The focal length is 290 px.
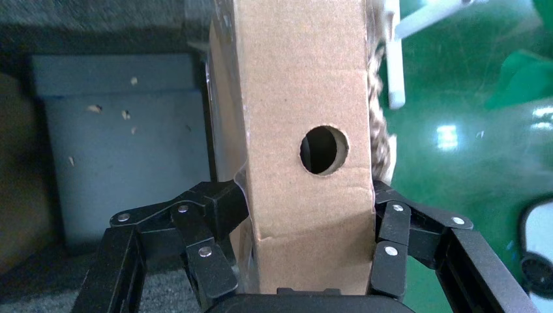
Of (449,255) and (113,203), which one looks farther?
(113,203)

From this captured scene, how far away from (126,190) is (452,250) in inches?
13.28

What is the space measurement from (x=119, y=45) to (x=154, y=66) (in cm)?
4.1

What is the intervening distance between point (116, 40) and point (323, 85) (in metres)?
0.248

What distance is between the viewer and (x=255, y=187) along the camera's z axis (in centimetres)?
10.8

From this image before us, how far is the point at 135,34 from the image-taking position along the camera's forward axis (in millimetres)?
264

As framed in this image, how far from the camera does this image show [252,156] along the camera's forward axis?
107mm

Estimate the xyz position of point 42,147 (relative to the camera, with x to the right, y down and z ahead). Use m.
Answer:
(-0.261, -0.013, 0.311)

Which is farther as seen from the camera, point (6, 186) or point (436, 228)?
point (6, 186)

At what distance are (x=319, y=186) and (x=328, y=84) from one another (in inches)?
1.57

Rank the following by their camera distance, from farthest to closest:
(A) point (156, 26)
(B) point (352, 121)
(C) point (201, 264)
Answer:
(A) point (156, 26)
(B) point (352, 121)
(C) point (201, 264)

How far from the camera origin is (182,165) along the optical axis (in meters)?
0.349

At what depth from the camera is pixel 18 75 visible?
291 mm

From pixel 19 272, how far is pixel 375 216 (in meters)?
0.344

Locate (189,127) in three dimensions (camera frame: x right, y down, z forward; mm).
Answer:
(-108, -39, 347)

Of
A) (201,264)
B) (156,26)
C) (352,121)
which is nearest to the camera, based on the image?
(201,264)

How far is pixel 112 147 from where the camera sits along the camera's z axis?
326 mm

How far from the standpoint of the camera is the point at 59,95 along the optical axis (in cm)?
29.7

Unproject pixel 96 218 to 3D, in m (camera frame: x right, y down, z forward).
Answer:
(-0.213, 0.069, 0.329)

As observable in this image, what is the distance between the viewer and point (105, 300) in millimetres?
70

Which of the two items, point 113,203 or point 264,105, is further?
point 113,203

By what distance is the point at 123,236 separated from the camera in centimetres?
9.3

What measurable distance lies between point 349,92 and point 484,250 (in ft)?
0.231
